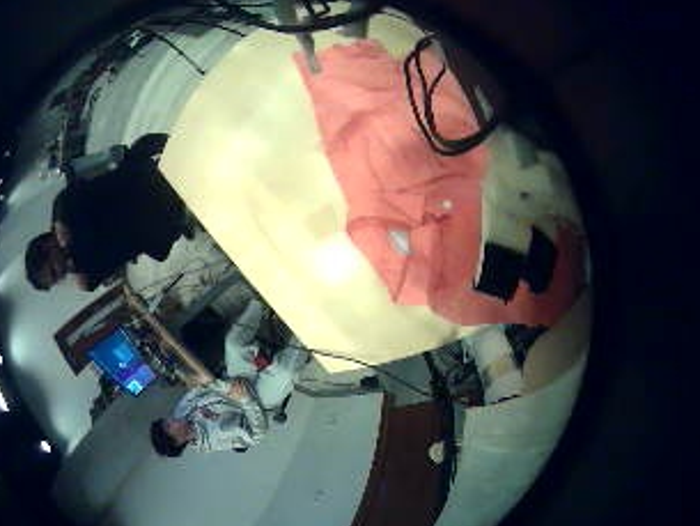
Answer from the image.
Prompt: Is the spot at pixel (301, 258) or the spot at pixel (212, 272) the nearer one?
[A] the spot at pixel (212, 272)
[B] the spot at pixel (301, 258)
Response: B

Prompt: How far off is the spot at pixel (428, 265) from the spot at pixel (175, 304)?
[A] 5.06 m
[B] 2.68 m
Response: B

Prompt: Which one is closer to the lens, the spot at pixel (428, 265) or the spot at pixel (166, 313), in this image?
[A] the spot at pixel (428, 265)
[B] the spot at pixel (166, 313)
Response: A

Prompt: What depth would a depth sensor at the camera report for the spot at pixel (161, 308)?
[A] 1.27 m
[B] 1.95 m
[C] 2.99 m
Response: A

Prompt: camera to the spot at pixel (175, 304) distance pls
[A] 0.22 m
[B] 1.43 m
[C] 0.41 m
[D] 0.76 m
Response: B

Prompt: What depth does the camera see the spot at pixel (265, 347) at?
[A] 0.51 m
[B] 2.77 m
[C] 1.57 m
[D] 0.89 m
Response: D

